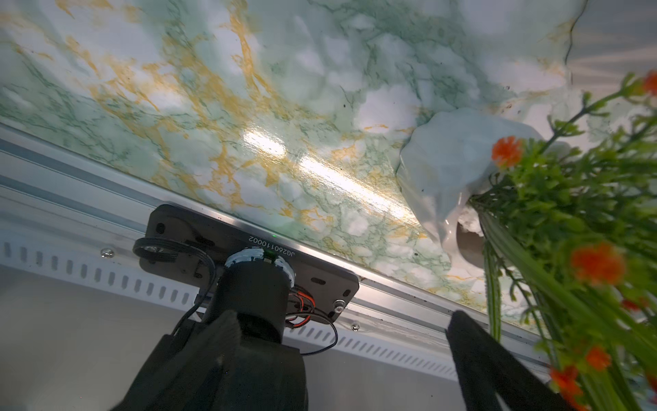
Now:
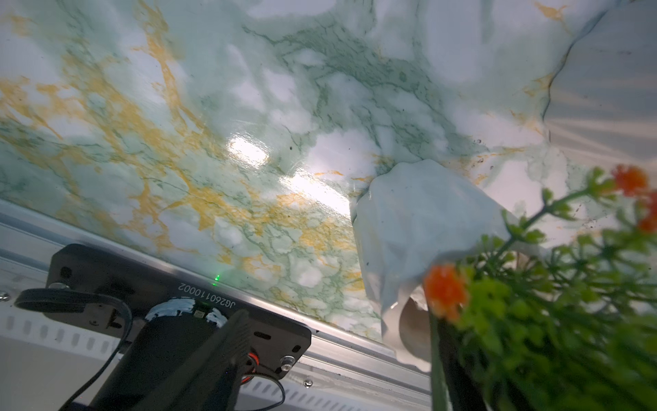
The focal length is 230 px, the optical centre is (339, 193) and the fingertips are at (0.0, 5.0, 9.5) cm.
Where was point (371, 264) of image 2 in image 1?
[426, 190]
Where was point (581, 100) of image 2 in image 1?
[602, 37]
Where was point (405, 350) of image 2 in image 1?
[461, 257]
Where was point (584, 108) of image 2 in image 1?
[605, 44]
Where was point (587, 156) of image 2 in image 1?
[607, 90]
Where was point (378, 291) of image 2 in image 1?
[434, 209]
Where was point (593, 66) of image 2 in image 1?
[611, 6]
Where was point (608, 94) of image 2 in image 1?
[626, 28]
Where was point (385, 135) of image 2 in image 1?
[425, 88]
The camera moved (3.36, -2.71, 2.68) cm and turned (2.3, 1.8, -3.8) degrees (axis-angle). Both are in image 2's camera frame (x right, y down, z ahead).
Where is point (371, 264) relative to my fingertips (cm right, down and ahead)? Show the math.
Match in image 1: (426, 190)
Lens distortion: small
Without the rotation = (426, 190) rotated by (-2.3, -1.8, 3.8) degrees = (418, 205)
Parallax in y = 205 − 264 = -59 px
Pixels from centre = 205 − 193 = 12 px
Depth = (focal length × move down − pixels from centre × move ahead) ÷ parallax = (230 × (-2.71) − 12 × 2.68) ÷ (-59) = (-623.3 − 32.16) ÷ (-59) = -655.46 ÷ (-59) = 11.1 cm
Right of the camera ≈ 1.6 cm
Down from the camera ≈ 3.2 cm
Offset = (right, down, depth) − fingertips = (1.6, 3.2, 11.1) − (0.0, 5.0, 9.5) = (1.6, -1.8, 1.6) cm
Is that point where the fingertips would close? no
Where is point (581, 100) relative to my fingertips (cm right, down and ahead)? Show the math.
Match in image 1: (602, 37)
Lens distortion: small, but non-square pixels can throw off triangulation
Depth ≈ 12.9 cm
Right of the camera ≈ 13.6 cm
Down from the camera ≈ -4.9 cm
Offset = (right, down, depth) − fingertips = (13.6, -4.9, 12.9) − (0.0, 5.0, 9.5) = (13.6, -9.9, 3.4) cm
Is that point where the fingertips would close? no
